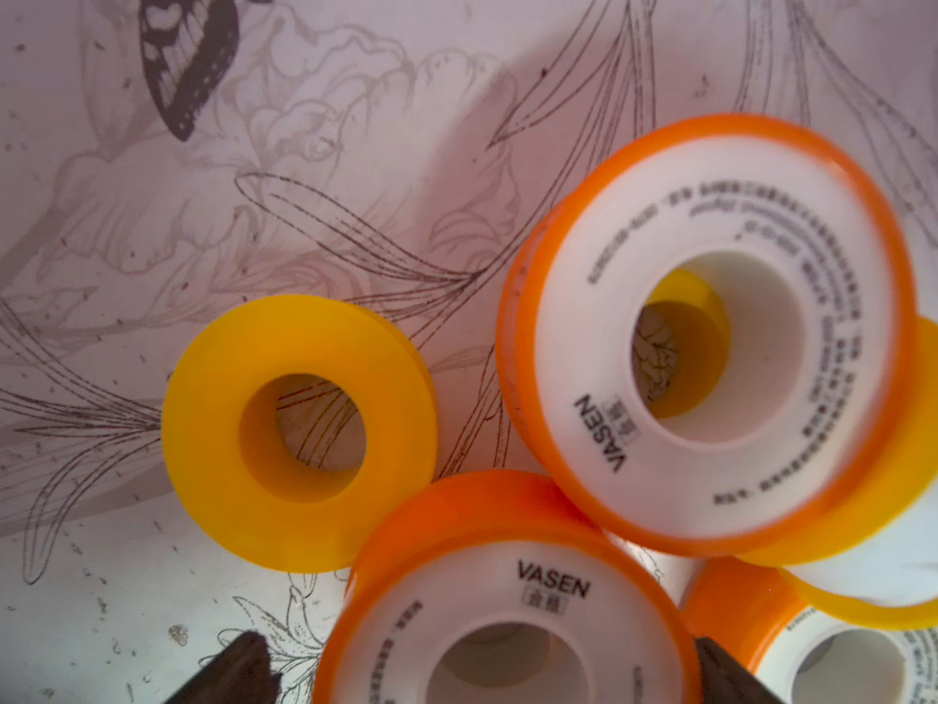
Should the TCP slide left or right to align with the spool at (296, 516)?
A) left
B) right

A

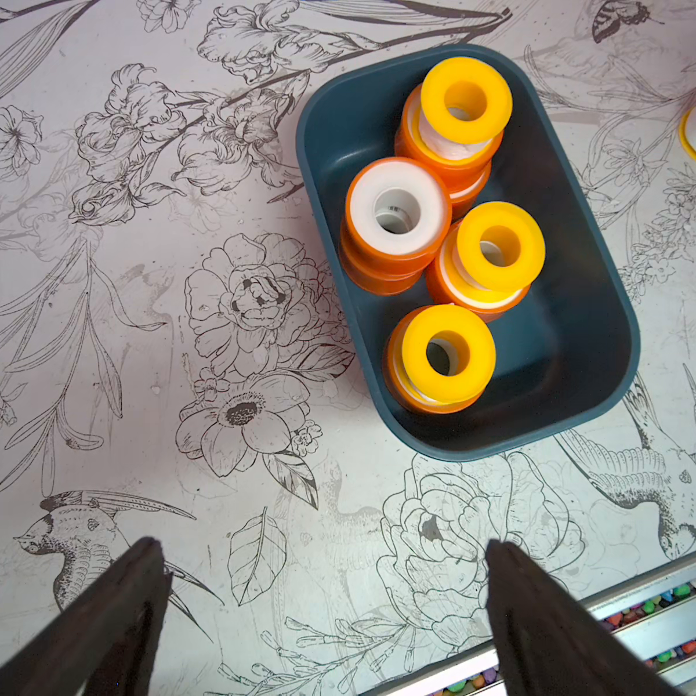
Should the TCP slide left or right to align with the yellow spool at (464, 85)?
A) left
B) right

B

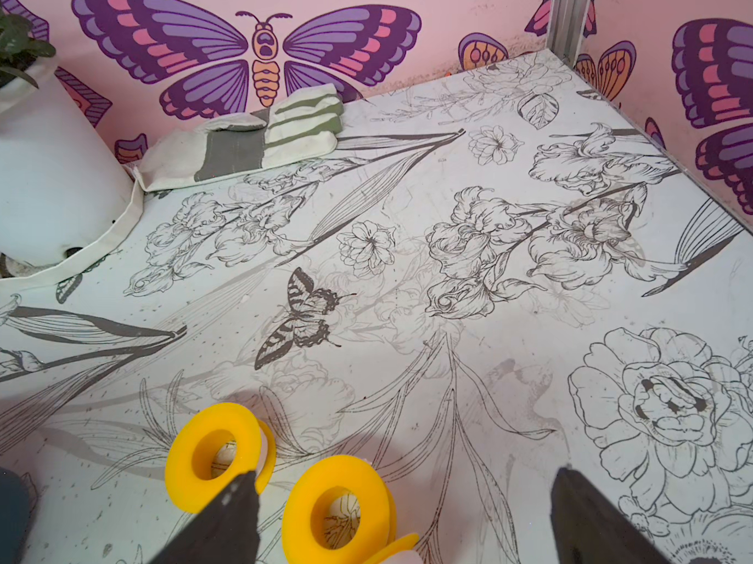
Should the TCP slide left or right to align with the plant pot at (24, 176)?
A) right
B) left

B

